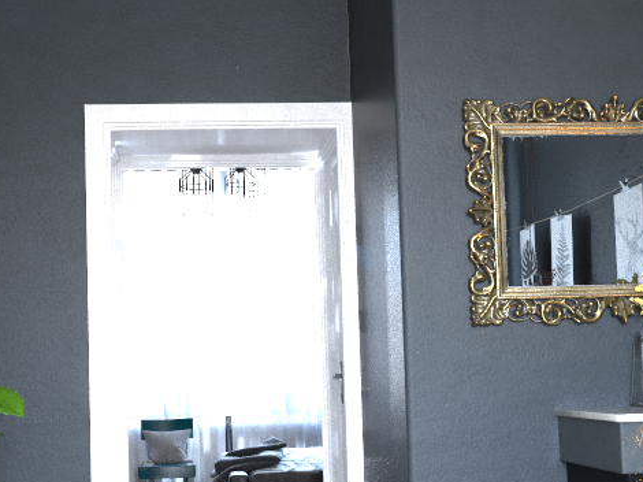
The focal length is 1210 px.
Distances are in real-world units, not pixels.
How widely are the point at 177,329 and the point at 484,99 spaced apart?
19.1ft

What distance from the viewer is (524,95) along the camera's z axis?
4.20 meters

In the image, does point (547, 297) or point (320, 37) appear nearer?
point (547, 297)

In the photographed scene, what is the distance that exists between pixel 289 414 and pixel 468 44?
582 cm

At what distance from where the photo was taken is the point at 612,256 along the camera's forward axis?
4.15 m

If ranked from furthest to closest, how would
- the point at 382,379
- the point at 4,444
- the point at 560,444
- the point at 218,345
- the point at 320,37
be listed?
the point at 218,345 > the point at 320,37 > the point at 4,444 > the point at 382,379 > the point at 560,444

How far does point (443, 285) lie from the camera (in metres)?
4.10

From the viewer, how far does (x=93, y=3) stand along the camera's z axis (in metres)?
5.23

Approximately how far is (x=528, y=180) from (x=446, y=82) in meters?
0.43

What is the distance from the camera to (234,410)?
9.60m

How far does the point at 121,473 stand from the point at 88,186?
1.59 meters

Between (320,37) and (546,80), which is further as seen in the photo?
(320,37)

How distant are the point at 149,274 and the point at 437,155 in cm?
578

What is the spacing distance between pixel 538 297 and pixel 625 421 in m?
0.71

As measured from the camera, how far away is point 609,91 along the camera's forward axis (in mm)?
4233

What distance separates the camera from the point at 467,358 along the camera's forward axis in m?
4.08

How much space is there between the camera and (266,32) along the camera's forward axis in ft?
17.4

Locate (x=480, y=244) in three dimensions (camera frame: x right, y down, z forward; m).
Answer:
(0.53, 0.01, 4.08)

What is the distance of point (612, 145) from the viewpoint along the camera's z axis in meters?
4.19

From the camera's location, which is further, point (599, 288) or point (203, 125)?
point (203, 125)

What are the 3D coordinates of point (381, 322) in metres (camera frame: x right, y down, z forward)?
(0.22, 0.31, 4.56)

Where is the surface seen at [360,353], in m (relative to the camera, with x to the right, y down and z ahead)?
(0.17, 0.48, 5.12)

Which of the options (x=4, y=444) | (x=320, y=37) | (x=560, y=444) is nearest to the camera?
(x=560, y=444)
